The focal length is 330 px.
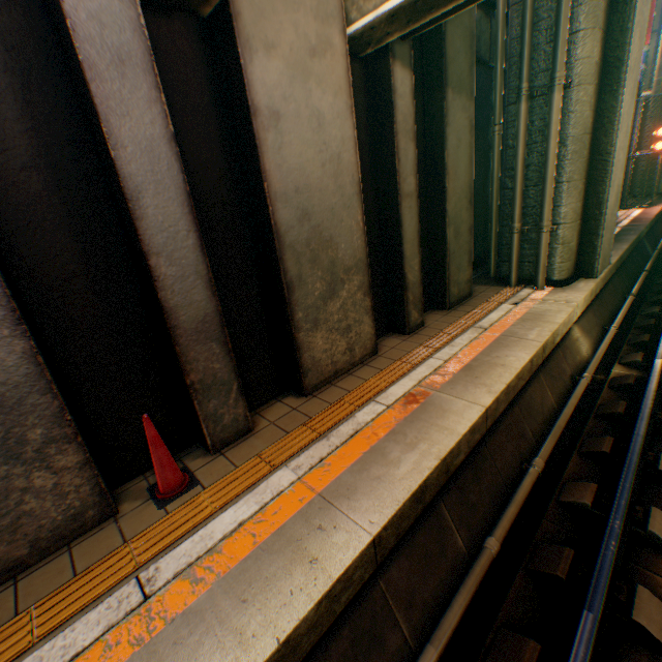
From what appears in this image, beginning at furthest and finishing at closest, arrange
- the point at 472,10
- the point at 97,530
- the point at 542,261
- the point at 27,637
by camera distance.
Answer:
the point at 542,261, the point at 472,10, the point at 97,530, the point at 27,637

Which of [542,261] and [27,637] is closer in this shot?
[27,637]

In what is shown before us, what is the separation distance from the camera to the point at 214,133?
3.40 meters

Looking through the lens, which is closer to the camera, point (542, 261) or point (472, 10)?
point (472, 10)

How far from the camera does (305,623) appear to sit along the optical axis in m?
2.10

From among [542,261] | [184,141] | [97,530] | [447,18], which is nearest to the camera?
[97,530]

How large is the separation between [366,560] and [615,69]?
8.93 metres

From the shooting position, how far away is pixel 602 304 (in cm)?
776

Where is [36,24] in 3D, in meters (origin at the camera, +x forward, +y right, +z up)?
(2.42, -2.15, 2.24)

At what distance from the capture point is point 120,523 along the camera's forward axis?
291 centimetres

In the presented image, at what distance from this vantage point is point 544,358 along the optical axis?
5.38 meters

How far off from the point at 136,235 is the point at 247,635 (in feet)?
9.91

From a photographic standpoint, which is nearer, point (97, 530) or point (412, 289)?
point (97, 530)

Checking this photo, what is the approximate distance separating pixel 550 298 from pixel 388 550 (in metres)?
6.08

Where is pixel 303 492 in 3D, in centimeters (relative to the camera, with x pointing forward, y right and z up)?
(296, -25, -145)

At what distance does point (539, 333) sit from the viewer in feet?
17.2

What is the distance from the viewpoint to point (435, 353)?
16.7 feet

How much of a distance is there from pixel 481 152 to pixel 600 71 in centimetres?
256

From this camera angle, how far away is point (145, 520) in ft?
9.52

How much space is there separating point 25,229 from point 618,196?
1049 cm

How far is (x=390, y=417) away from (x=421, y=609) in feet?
5.56

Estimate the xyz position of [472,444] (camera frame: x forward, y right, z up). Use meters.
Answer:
(3.62, 1.54, -1.24)

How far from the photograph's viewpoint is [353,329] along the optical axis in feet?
15.9
